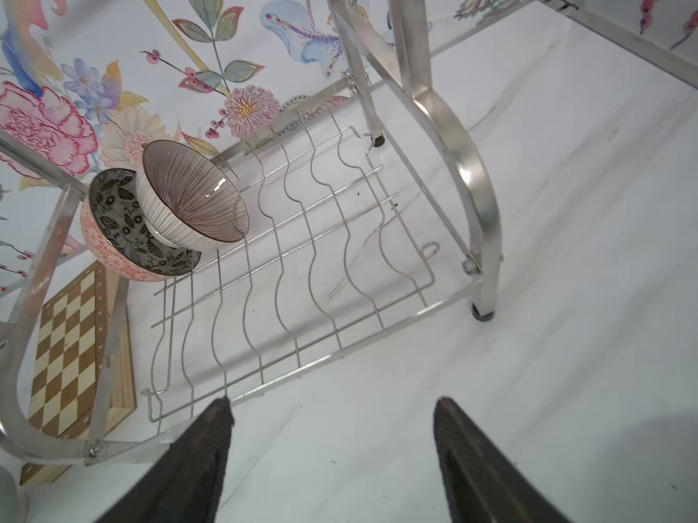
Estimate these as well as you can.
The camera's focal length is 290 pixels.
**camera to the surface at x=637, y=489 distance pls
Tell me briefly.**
Somewhere near 7.1 inches.

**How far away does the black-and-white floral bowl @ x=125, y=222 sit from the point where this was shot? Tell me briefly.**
Somewhere near 11.8 inches.

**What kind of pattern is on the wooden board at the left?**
It has a checkered pattern of brown and cream squares.

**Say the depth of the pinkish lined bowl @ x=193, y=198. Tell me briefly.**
About 12.2 inches from the camera.

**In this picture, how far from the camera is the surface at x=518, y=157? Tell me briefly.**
11.6 inches from the camera.

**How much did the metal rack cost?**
Can't tell from the photo.

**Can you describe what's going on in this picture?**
Two patterned bowls rest on a silver wire rack on a white marbled surface, with a checkered board to the left, a flowery backdrop behind and two dark gripper fingers in front.

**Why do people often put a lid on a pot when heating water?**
To trap heat so it boils faster.

